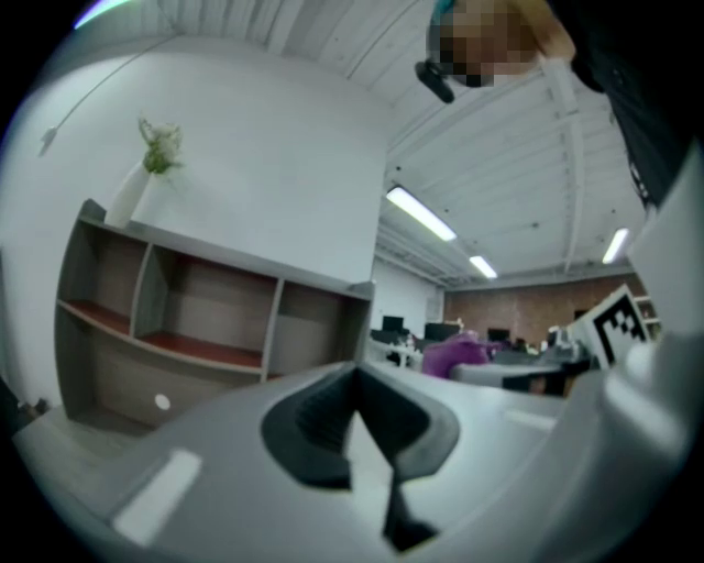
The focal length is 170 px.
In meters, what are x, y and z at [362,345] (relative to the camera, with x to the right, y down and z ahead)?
(0.027, 0.180, 0.445)

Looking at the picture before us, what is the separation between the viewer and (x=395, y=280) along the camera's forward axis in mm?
4242

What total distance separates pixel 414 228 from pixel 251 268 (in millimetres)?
2851

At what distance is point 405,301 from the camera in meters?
4.342

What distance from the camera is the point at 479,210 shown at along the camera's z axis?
1901 mm

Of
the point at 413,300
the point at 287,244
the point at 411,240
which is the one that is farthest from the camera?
the point at 413,300

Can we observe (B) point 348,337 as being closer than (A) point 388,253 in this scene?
Yes

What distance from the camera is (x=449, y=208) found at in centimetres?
203.9

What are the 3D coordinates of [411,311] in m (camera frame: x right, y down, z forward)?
(1.648, 0.848, 4.438)

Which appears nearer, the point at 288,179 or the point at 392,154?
the point at 288,179

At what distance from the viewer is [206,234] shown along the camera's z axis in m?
0.367

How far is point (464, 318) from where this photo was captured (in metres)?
4.404

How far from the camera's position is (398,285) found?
14.056 ft

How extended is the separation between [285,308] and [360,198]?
53.2 centimetres

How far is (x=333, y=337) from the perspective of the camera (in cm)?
53.8

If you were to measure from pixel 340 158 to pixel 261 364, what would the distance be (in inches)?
31.60

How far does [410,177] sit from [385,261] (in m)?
2.553

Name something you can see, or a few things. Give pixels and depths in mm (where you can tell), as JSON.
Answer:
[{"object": "cloth", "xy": [458, 354], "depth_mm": 142}, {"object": "shelf", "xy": [187, 330]}]
